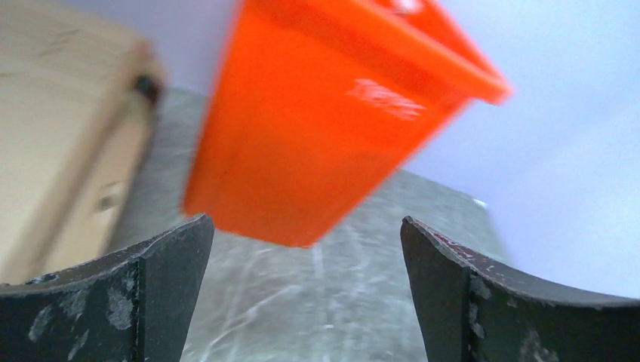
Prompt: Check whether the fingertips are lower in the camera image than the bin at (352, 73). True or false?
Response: true

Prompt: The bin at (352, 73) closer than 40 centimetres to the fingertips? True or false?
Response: true

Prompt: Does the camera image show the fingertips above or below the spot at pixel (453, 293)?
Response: above

